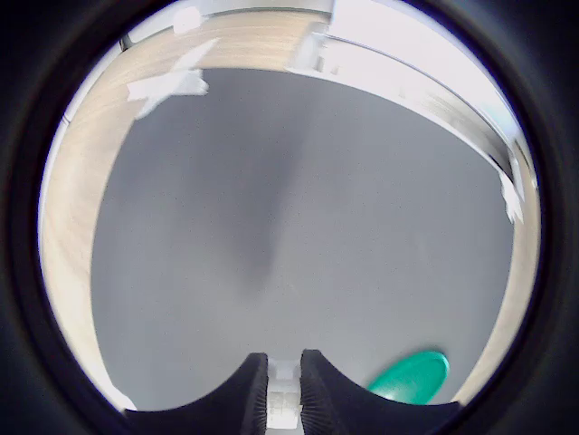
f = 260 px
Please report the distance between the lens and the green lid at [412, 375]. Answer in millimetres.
124
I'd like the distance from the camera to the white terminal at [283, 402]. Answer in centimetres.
12.3
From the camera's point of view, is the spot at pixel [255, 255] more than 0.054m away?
Yep
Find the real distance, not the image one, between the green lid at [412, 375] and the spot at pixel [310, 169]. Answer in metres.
0.160
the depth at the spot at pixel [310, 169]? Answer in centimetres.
14.1
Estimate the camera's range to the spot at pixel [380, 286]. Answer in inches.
5.3
